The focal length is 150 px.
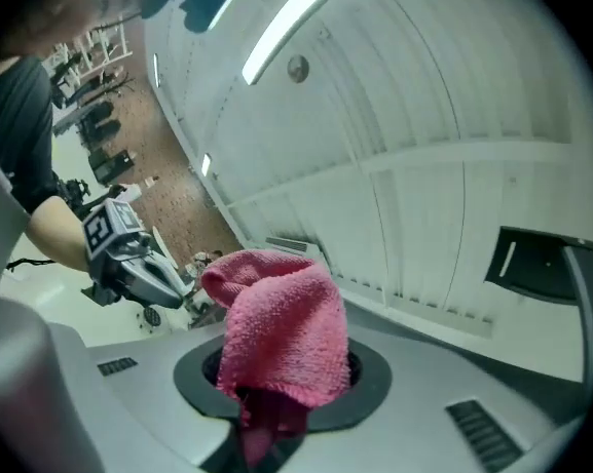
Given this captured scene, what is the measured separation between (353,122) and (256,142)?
1.43m

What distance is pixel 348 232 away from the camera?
181.7 cm

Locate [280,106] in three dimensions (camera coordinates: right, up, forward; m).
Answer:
(-0.157, 1.372, 1.354)

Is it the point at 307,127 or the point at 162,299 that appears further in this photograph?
the point at 307,127

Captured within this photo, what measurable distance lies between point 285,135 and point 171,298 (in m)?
1.86

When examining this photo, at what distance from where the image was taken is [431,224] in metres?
1.06

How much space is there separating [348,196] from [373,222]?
1.179 ft

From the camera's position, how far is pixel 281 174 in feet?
6.74

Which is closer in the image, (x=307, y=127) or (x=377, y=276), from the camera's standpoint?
(x=307, y=127)

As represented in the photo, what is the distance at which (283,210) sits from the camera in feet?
8.41

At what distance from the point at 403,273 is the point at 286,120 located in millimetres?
2095

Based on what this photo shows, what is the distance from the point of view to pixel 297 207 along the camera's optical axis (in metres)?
2.25

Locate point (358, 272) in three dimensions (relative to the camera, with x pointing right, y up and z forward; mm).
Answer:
(888, -512, 2124)

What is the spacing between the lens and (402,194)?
1.12 metres

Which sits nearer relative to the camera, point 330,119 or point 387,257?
point 330,119

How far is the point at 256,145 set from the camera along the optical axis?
199.6 cm

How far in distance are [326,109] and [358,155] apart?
0.48 meters

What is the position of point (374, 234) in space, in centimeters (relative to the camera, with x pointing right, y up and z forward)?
(82.7, 2.5, 155.7)

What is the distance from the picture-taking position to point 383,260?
1.65 metres

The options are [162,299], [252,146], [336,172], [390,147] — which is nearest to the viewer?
[162,299]

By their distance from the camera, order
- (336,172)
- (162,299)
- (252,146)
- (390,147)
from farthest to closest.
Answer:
(252,146) > (336,172) > (390,147) > (162,299)

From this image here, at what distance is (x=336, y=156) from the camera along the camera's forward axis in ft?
4.40

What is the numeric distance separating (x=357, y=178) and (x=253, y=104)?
1.55 metres
